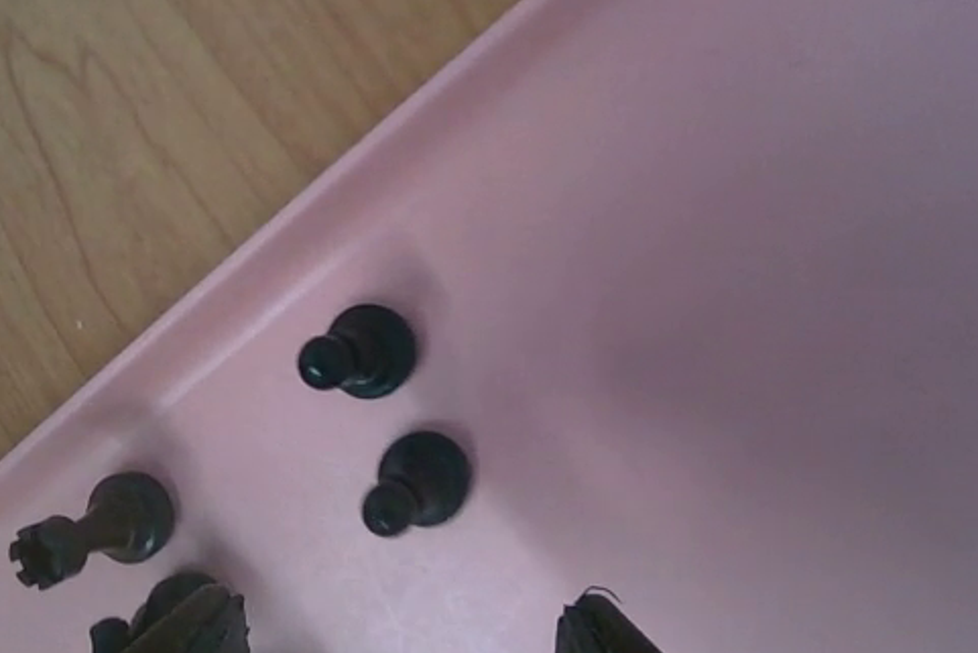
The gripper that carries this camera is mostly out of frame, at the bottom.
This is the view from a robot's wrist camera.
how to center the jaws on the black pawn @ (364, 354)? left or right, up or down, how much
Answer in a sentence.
It needs 0.7 cm to the left and 1.7 cm up.
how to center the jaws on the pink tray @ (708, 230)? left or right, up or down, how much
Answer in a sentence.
It needs 4.3 cm to the right and 3.8 cm up.
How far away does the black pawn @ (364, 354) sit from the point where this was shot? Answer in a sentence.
It's 12.5 cm away.
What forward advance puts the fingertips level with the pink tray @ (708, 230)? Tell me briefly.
Estimated 4.2 cm.
